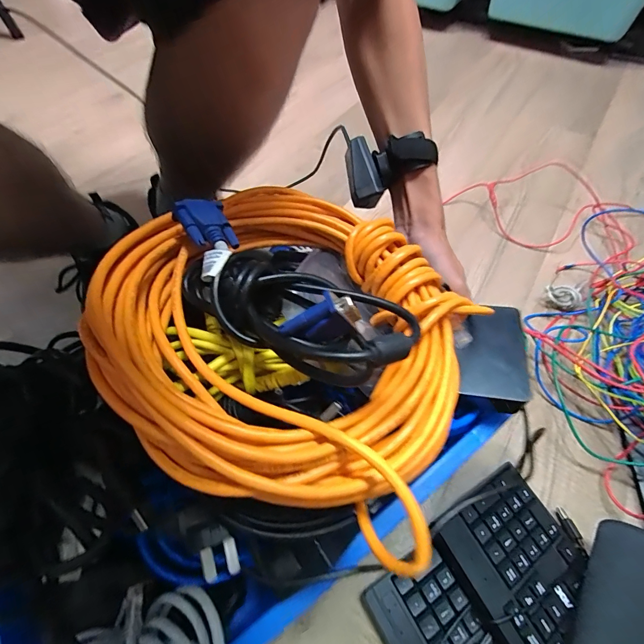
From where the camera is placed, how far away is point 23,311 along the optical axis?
525 millimetres

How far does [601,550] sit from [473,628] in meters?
0.145

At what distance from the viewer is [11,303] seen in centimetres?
52.6

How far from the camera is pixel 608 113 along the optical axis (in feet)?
2.749

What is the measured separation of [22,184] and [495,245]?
661 mm

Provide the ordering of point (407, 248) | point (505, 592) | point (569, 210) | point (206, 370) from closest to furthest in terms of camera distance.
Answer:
point (206, 370) < point (407, 248) < point (505, 592) < point (569, 210)

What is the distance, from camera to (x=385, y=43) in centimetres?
33.3

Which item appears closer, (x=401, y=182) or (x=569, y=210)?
(x=401, y=182)

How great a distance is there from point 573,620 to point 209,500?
355mm

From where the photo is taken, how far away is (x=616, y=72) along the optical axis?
0.910 meters

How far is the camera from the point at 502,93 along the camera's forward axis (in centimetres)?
91.3

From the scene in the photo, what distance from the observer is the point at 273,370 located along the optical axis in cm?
21.9

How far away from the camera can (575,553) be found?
0.355 m

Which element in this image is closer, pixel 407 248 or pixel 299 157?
pixel 407 248

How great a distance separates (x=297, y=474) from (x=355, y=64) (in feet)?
1.310

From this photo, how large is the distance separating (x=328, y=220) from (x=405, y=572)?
231 mm

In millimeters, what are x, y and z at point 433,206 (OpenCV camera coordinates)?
(113, -117, 346)

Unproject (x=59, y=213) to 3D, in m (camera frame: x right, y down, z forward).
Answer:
(-0.245, -0.101, 0.318)

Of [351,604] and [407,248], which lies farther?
[351,604]

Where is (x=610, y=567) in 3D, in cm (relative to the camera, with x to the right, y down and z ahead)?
(27.1, 23.1, 32.1)

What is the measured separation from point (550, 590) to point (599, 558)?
0.057m

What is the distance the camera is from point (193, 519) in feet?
0.664

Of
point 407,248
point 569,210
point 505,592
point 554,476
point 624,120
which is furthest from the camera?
point 624,120
